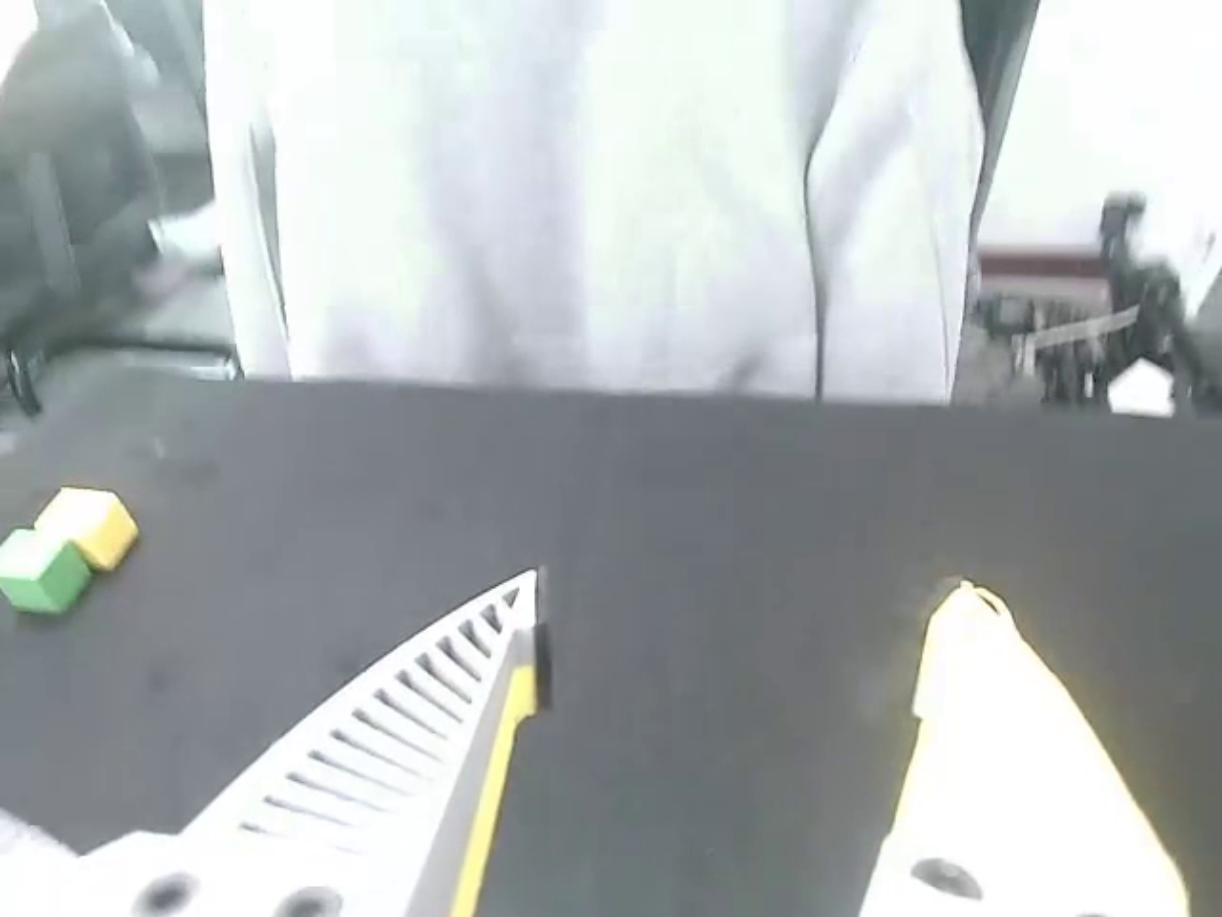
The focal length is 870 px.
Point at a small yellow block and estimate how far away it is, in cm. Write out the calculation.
Position in the image: (88, 526)
Edges: (53, 497), (131, 550)
Apparent size = sqrt((131 - 53)^2 + (550 - 497)^2) = 94 px
Physical size: about 5.2 cm
Distance = focal length * physical size / apparent size = 870 * 5.2 / 94 = 48.1 cm
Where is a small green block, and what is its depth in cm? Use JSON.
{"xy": [39, 570], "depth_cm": 47.0}
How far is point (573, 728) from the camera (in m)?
0.408
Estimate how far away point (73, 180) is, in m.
1.438
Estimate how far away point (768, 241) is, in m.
0.667
